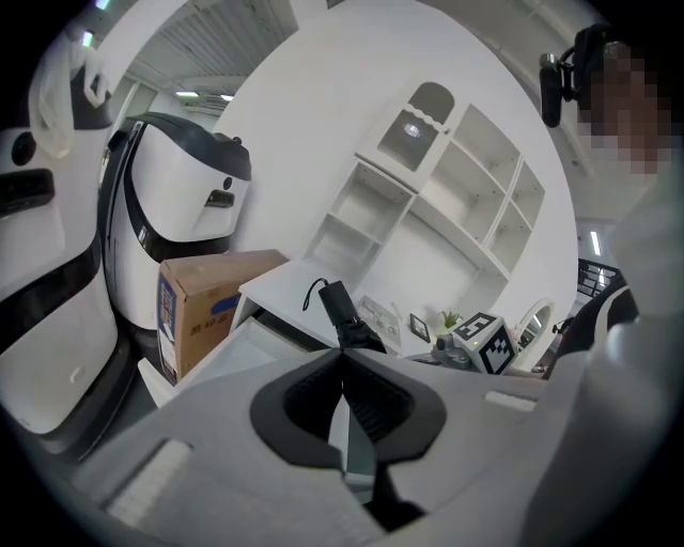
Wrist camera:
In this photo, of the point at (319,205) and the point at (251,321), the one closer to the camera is the point at (251,321).
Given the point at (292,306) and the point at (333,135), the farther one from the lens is the point at (333,135).
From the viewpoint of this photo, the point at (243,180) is sixty-two centimetres away.
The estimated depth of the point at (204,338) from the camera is forty-four centimetres.
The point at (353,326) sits eighteen centimetres from the camera.
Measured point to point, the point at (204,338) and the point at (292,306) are thirty-nine centimetres apart.
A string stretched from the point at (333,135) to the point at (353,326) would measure one hundred three centimetres.
